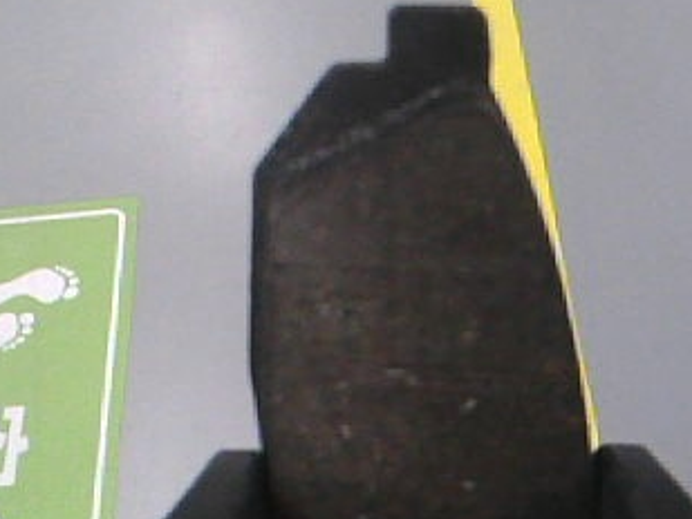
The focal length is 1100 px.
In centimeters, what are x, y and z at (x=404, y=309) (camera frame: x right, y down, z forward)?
(0.6, 0.5, 12.0)

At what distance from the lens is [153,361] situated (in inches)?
48.46

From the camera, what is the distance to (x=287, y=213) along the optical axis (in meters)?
0.12

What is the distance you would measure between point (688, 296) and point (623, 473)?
1.14 m

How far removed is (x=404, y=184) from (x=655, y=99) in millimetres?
1309

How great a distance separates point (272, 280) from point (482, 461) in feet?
0.10

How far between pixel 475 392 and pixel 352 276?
0.02 metres

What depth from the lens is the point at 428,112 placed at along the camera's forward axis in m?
0.12

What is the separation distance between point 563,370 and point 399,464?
0.02 m

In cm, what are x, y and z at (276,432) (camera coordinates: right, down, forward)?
(-0.7, 1.8, 11.7)

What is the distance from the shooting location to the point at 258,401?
11.9 cm

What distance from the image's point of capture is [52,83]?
150.3 cm

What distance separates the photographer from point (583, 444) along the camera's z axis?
0.381 ft

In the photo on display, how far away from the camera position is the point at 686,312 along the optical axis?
3.903 feet

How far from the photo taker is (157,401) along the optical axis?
1.20 meters

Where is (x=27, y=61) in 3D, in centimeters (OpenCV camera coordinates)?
(-42.4, -26.6, 153.4)

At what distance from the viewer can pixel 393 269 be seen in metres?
0.12

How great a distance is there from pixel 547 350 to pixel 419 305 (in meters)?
0.01
